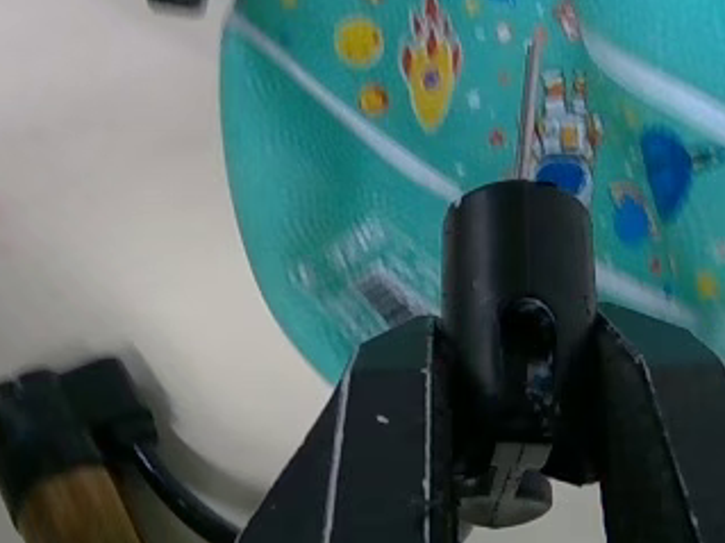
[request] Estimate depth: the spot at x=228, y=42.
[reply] Looking through the camera, the spot at x=228, y=42 is about 26.2 cm away.
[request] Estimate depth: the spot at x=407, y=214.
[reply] Looking through the camera, the spot at x=407, y=214 is about 23.3 cm away.
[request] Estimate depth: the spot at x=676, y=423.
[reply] Looking through the camera, the spot at x=676, y=423 is about 7.0 cm away.
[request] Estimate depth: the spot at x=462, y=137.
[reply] Looking through the camera, the spot at x=462, y=137 is about 22.8 cm away.
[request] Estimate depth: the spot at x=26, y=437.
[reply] Looking through the camera, the spot at x=26, y=437 is about 26.2 cm away.
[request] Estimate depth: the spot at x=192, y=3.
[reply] Looking through the camera, the spot at x=192, y=3 is about 25.0 cm away.
